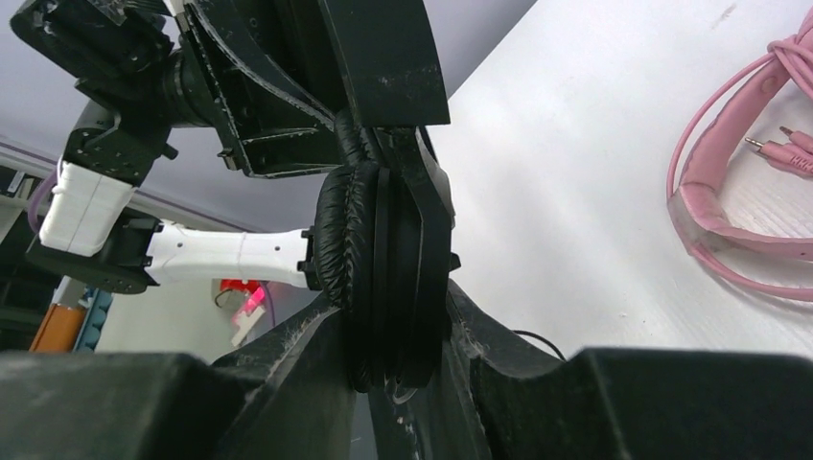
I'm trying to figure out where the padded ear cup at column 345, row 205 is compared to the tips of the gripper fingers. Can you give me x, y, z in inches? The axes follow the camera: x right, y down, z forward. (-0.5, -1.0, -1.6)
